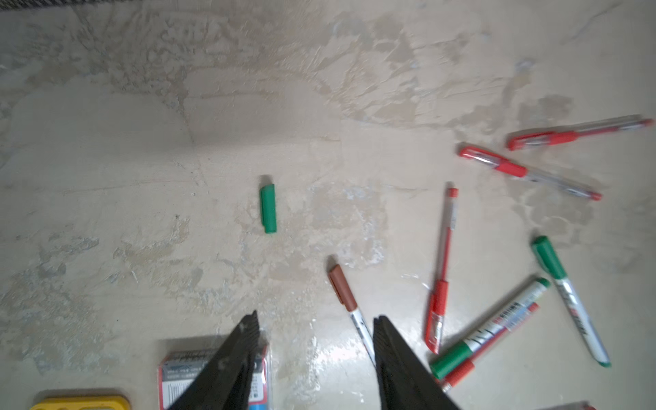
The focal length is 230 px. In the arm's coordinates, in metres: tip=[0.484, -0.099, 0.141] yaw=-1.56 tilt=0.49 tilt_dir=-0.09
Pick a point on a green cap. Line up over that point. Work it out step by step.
Green cap: pixel (543, 249)
Where the gripper would land: (310, 260)
Error right in the picture ≈ 0.221 m
Error up in the picture ≈ 0.008 m
Picture right, in the arm's axes = (cos(yaw), sin(yaw)) = (cos(-1.56), sin(-1.56)) = (0.011, -1.000)
Picture up, in the arm's axes = (-sin(yaw), cos(yaw)) = (1.000, 0.011)
Move = error right × picture right + error up × picture up = 0.221 × (0.011, -1.000) + 0.008 × (1.000, 0.011) = (0.010, -0.221) m
Goal = tip + move = (0.484, -0.099) + (0.010, -0.221) = (0.494, -0.320) m
Distance to move = √(0.010² + (-0.221)²) = 0.221 m
Lined up already (within 0.02 m)? 0.221 ≥ 0.02, so no
